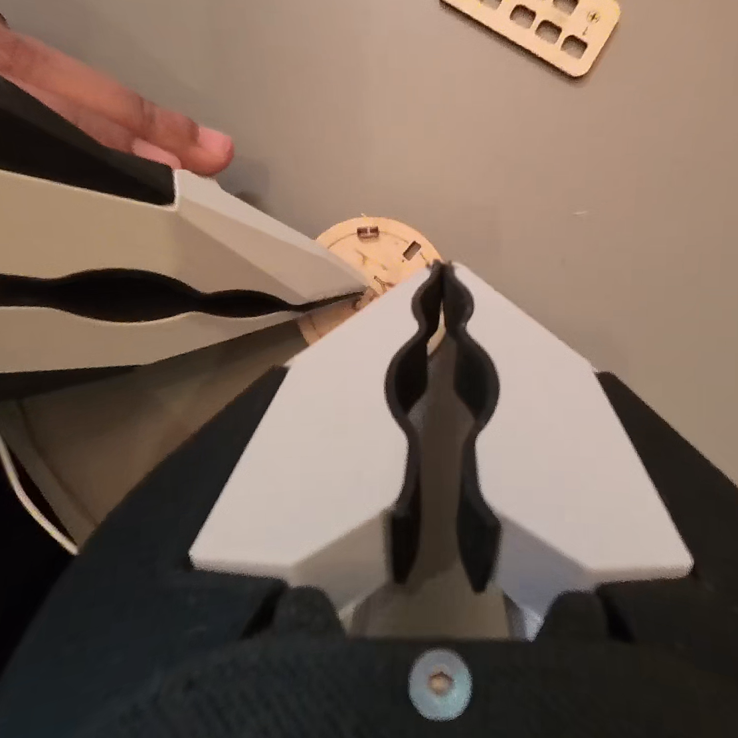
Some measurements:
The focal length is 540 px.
1. Give me the depth of point (117, 594). I need it in inches.
3
2. Work out whether point (660, 545) or point (63, 67) is the more distant one.
point (63, 67)
3. Need the closer of point (683, 369) and point (650, 536) to the camera.
point (650, 536)
4. Check whether the distance from the camera to point (707, 171) is below 3 in. Write 1 for yes and 0 for no.
0
5. Checking: how far is point (443, 173) from my camera right now (inches)?
7
